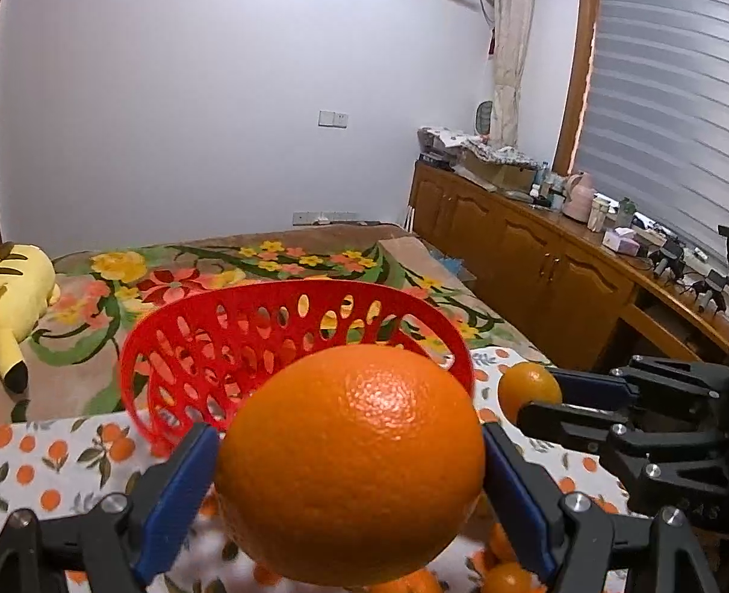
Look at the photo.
camera to point (224, 366) distance pls
(in centimeters)
30.8 centimetres
By what amount is point (661, 331) deeper than point (133, 525) in centimeters?
93.9 centimetres
Which of these is closer to the viewer: the red perforated basket seen at (207, 335) or point (212, 66)? Answer 'can't see it' if you can't see it.
The red perforated basket seen at (207, 335)
